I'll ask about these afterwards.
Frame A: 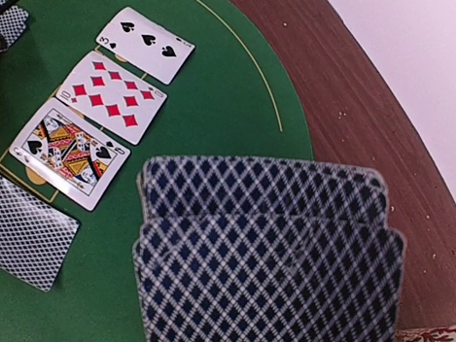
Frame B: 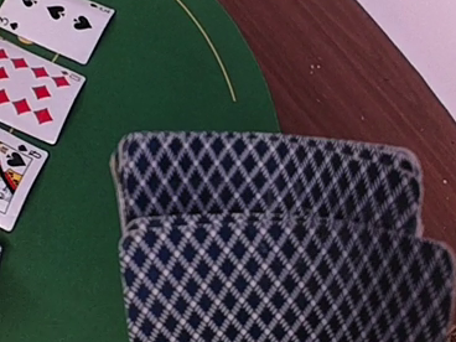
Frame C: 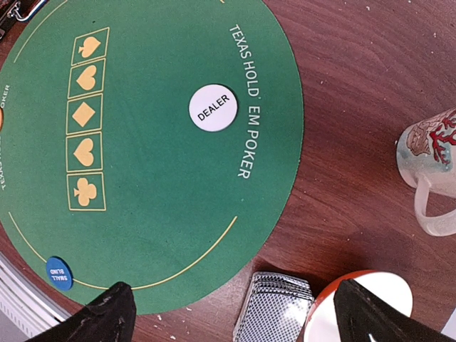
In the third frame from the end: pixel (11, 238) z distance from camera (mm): 204
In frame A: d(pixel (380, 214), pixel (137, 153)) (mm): 235
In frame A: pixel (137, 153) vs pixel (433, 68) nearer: pixel (137, 153)
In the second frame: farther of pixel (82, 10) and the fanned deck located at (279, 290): pixel (82, 10)
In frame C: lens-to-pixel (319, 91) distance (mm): 228
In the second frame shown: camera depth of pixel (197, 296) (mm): 65
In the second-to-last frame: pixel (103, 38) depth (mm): 315
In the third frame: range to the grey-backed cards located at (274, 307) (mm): 210
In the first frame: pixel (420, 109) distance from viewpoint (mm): 452
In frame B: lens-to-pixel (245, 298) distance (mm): 65
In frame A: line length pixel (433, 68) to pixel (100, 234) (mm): 478
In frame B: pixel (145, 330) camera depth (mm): 65
